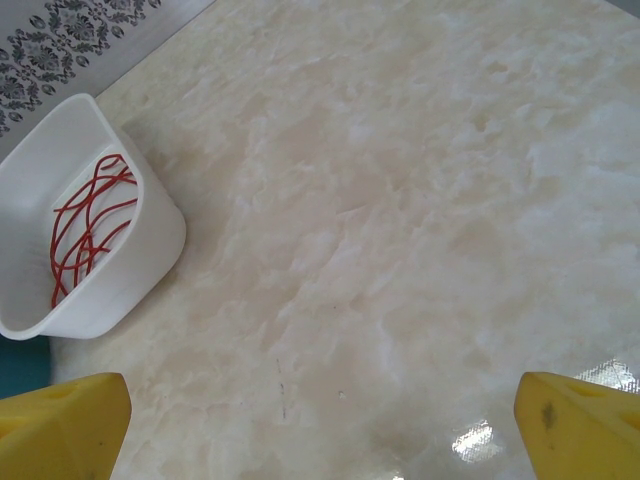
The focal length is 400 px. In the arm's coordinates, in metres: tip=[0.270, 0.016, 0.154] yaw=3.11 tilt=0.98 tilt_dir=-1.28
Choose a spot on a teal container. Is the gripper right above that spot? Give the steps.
Teal container: pixel (25, 360)
Where the gripper would land: (436, 417)
Gap right in the image ≈ -0.321 m
Gap up in the image ≈ 0.050 m
Image right, in the arm's axes = (cos(yaw), sin(yaw)) = (cos(3.11), sin(3.11)) = (-1.000, 0.032)
Image up, in the arm's axes = (-sin(yaw), cos(yaw)) = (-0.032, -1.000)
Move = gap right · image right + gap up · image up = -0.321 · (-1.000, 0.032) + 0.050 · (-0.032, -1.000) = (0.319, -0.060) m
New position = tip + move = (0.270, 0.016) + (0.319, -0.060) = (0.589, -0.044) m
Distance to move = √(0.319² + (-0.060)²) = 0.325 m
Lined up (within 0.02 m)? 0.325 ≥ 0.02, so no
